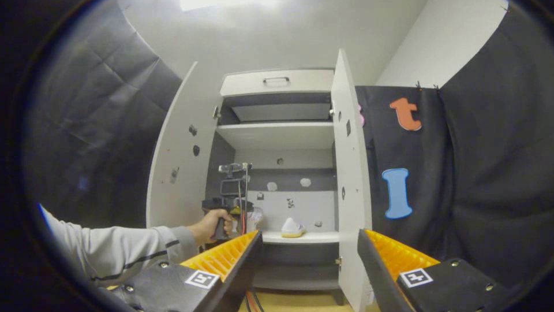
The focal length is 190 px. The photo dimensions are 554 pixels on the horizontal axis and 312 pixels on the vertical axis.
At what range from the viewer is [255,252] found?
124 mm

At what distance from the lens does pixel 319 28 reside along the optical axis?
165.5 cm

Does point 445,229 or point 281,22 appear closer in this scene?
point 445,229

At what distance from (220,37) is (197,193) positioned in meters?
2.206

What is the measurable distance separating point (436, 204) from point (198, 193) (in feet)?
4.096

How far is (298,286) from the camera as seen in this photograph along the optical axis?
19.20 inches

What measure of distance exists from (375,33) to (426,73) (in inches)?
36.70

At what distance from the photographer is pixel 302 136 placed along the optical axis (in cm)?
81.4

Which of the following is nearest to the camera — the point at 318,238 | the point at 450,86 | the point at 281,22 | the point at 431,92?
the point at 318,238

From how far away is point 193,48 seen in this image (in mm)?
1904

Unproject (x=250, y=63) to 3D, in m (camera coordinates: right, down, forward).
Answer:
(-0.430, -1.443, 2.290)

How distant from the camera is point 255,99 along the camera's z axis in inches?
32.30

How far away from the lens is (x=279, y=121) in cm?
104.7

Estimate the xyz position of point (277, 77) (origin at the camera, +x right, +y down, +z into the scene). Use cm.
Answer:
(-1.1, -41.5, 80.2)

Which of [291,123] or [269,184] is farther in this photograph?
[269,184]

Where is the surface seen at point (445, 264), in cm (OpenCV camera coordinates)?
(8.0, 6.4, 4.7)

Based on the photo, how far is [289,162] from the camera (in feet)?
3.136

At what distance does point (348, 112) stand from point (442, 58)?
161.8cm

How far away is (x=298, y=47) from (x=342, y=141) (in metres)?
2.125

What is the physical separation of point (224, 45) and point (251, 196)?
2.162 metres

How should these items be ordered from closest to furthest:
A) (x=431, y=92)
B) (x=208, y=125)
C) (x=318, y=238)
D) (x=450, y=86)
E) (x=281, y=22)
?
(x=318, y=238) < (x=208, y=125) < (x=450, y=86) < (x=431, y=92) < (x=281, y=22)

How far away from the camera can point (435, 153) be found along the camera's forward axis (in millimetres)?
861

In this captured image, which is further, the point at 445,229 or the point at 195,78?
the point at 445,229
